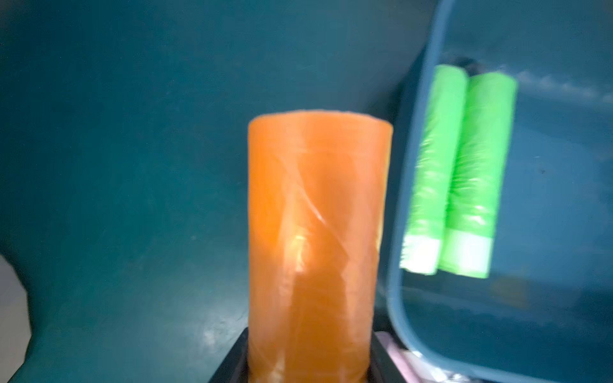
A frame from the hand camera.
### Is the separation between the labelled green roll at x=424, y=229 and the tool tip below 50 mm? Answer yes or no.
no

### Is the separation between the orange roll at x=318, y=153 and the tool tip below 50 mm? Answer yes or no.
no

